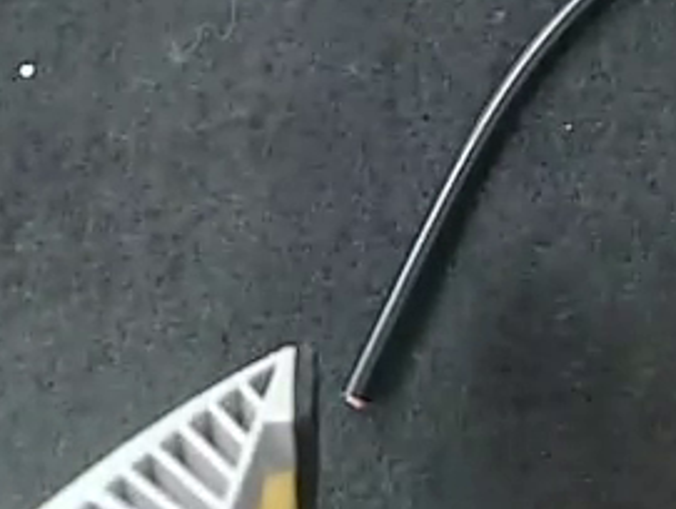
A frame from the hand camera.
1. How far into the scene is the spot at pixel x=8, y=258, counting from the camera in inches?
The camera is 6.7 inches from the spot at pixel x=8, y=258.
2. What is the direct line distance between the spot at pixel x=592, y=280 and the spot at pixel x=360, y=111 in inches?
They're about 1.6 inches apart.
3. How far off is the spot at pixel x=609, y=238 from whoever took this picture in inches?
Estimated at 6.1 inches.
4. In this photo, does the spot at pixel x=420, y=150 lie less than 10 inches from the point the shot was taken from? Reply YES or NO.
YES
5. depth from camera for the spot at pixel x=592, y=280
(in inches)
Roughly 6.1 inches from the viewpoint.
6. Judge whether the spot at pixel x=360, y=111 lies more than 9 inches away from the camera. Reply YES or NO.
NO
7. i need the depth for the spot at pixel x=255, y=180
(in inches)
The spot at pixel x=255, y=180 sits about 6.5 inches away.
